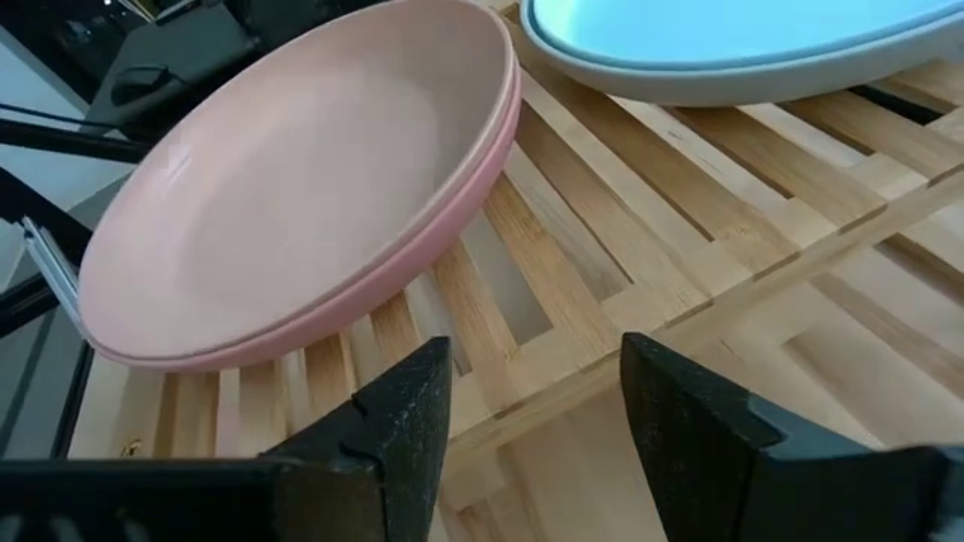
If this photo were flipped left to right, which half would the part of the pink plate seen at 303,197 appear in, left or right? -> right
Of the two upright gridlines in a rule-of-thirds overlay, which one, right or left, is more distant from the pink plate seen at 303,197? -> right
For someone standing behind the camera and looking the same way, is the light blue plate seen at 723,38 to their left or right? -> right
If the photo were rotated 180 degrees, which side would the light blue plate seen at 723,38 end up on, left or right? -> left
